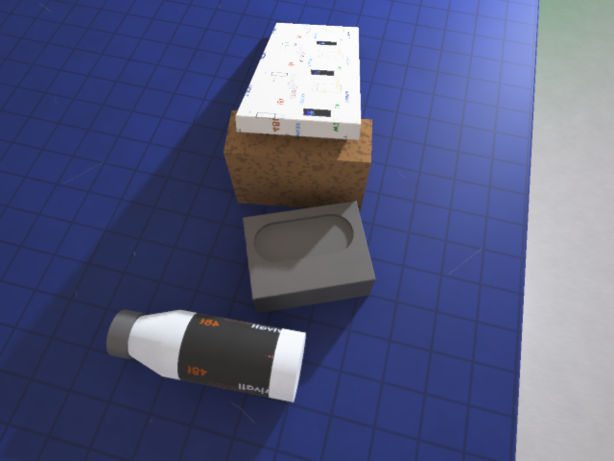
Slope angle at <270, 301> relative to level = 89 degrees
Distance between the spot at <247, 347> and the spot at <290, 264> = 6.2 cm
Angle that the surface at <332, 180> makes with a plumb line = 0 degrees
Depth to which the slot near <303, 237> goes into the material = 0.3 cm
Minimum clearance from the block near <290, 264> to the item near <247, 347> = 1.3 cm
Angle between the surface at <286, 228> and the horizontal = 1 degree
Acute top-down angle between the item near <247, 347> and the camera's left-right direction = 10 degrees
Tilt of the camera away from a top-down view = 26 degrees
